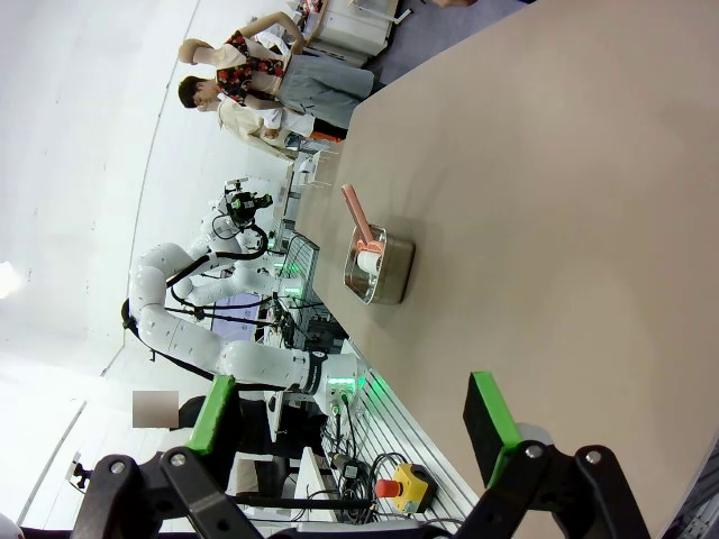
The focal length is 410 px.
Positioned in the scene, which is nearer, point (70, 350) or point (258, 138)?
point (258, 138)

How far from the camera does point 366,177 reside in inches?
37.92

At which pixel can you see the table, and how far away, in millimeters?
[562,202], 362 millimeters

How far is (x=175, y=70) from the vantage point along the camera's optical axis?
3.94 meters

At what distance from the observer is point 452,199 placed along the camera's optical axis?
22.32 inches

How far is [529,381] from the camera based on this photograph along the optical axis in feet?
1.19

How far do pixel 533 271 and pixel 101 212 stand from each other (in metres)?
4.58

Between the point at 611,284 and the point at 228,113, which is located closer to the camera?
the point at 611,284

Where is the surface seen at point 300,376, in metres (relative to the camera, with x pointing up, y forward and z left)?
(-0.276, 1.105, 0.167)

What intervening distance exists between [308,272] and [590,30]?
6.851ft

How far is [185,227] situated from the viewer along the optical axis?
421.8cm

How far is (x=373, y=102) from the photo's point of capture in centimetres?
102.0

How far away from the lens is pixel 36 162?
3391 mm

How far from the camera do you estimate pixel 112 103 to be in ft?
12.13

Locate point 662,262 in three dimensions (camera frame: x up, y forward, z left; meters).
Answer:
(0.012, 0.248, -0.228)

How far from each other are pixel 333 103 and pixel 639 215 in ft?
7.51

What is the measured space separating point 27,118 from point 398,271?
5.03 metres

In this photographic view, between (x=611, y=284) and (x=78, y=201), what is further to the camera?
(x=78, y=201)
